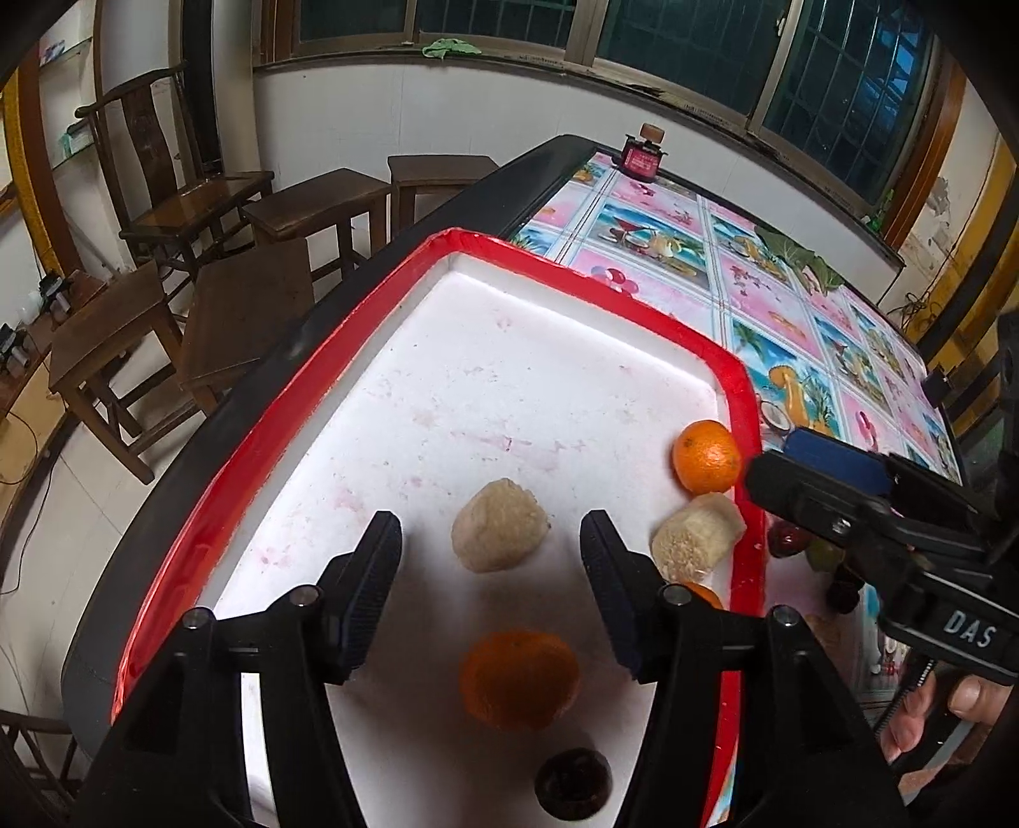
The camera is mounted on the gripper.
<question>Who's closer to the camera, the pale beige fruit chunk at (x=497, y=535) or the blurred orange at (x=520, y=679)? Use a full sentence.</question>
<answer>Comparing the pale beige fruit chunk at (x=497, y=535) and the blurred orange at (x=520, y=679), the smaller distance from the camera belongs to the blurred orange.</answer>
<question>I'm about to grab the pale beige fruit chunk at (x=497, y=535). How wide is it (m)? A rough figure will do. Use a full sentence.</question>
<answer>For the pale beige fruit chunk at (x=497, y=535), the width is 0.04 meters.</answer>
